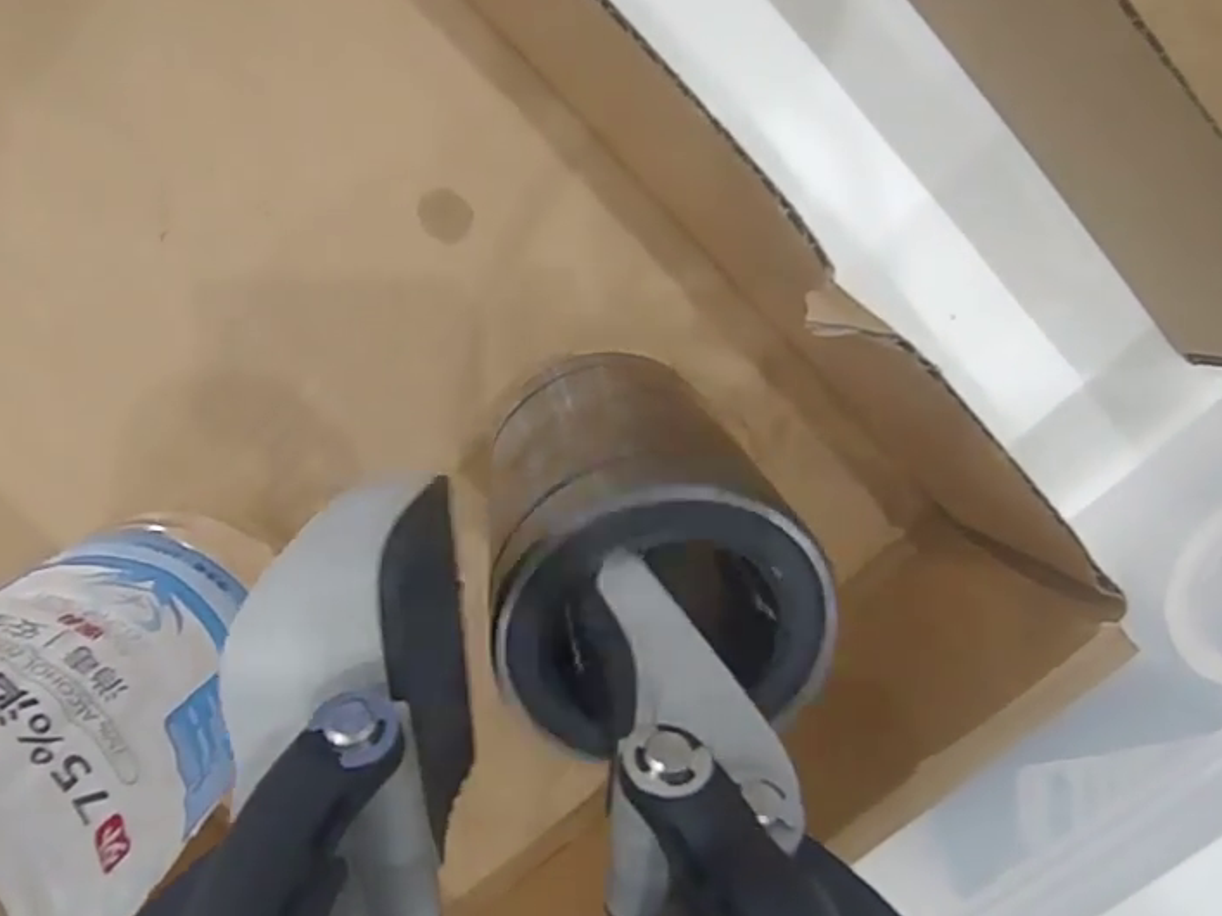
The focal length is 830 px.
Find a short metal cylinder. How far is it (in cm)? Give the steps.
Position in the image: (609, 457)
Opposite edges: (491, 579), (791, 513)
Size in pixels = √((791 − 491)² + (579 − 513)²) = 307 px
True size ≈ 4.3 cm
Depth = focal length × true size / size in pixels = 830 × 4.3 / 307 = 11.6 cm
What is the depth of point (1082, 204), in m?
0.167
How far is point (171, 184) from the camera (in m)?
0.190
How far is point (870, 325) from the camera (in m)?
0.128
